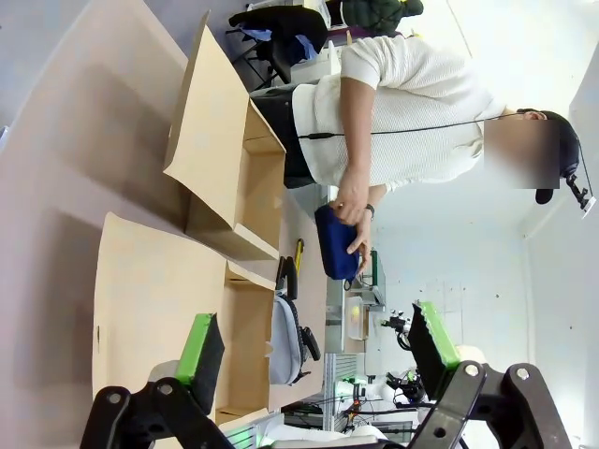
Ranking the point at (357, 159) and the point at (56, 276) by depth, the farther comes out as the point at (357, 159).
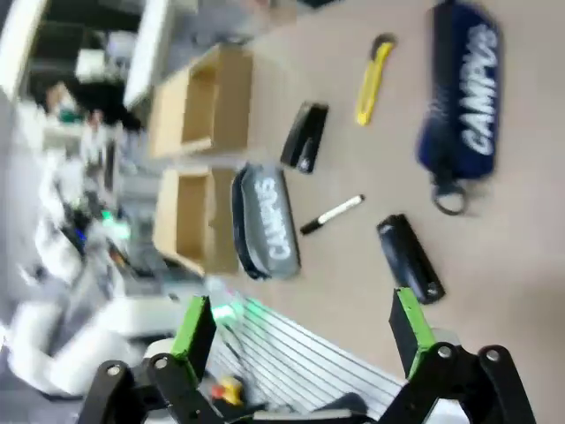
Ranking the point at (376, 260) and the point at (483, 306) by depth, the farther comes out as the point at (376, 260).
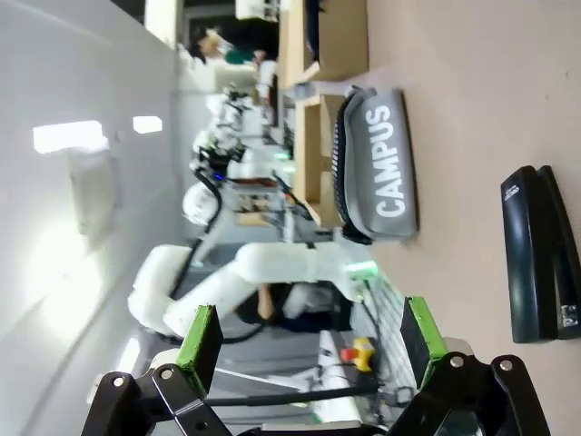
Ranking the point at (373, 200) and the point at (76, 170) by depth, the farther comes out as the point at (76, 170).
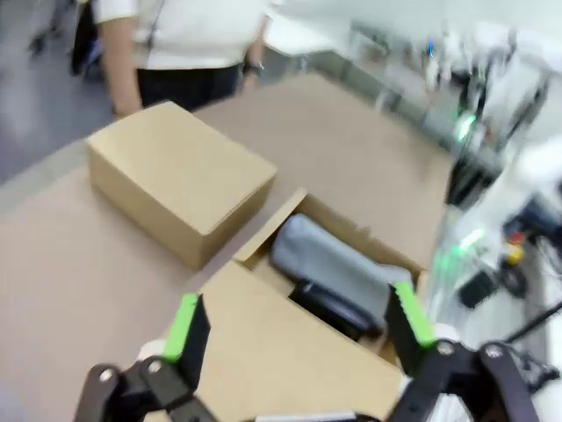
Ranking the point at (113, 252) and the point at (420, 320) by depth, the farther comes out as the point at (113, 252).
